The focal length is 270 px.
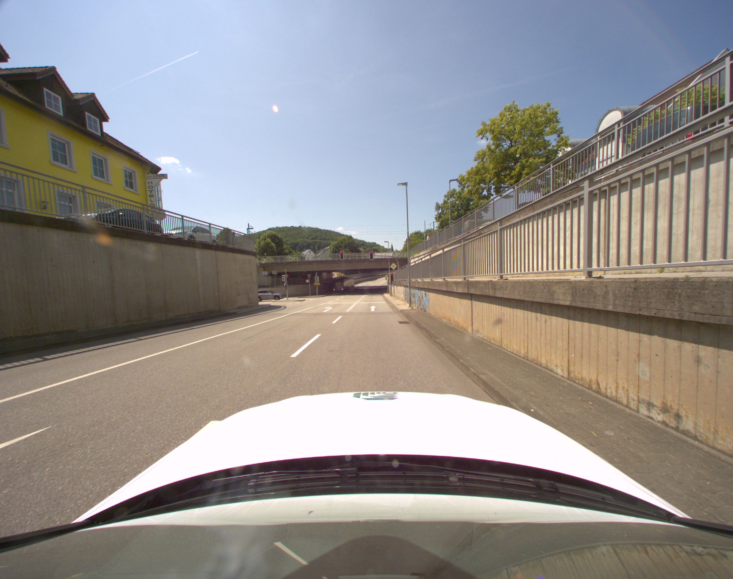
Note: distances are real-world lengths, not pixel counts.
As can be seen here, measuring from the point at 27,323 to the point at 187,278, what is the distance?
6.93 m

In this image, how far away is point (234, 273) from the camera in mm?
19638

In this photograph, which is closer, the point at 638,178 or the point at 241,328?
the point at 638,178

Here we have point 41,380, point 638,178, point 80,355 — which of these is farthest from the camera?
point 80,355

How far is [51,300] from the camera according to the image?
27.6 feet

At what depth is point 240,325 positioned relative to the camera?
39.4 ft

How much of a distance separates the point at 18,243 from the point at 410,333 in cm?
1163

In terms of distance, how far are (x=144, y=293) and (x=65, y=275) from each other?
3.09 metres

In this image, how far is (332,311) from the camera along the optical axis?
1855 centimetres

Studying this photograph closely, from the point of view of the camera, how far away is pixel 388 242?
4150cm

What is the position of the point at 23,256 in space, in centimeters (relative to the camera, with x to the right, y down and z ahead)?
(-988, -87, 779)

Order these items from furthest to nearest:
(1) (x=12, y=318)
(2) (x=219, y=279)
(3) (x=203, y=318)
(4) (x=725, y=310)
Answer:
(2) (x=219, y=279) > (3) (x=203, y=318) > (1) (x=12, y=318) > (4) (x=725, y=310)

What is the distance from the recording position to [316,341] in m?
8.01

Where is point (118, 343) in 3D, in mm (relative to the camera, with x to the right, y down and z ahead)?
(-7568, 1636, 8187)

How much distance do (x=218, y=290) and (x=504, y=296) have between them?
17.3m

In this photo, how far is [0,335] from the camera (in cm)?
724

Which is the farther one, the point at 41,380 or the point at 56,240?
the point at 56,240

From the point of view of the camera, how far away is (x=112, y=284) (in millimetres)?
10411

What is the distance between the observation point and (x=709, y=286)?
6.94ft

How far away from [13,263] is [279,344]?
7638 mm

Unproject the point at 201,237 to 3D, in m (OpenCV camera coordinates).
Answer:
(-10.03, -2.94, 16.13)

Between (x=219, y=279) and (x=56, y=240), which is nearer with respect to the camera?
(x=56, y=240)

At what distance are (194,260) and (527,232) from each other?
16334 millimetres
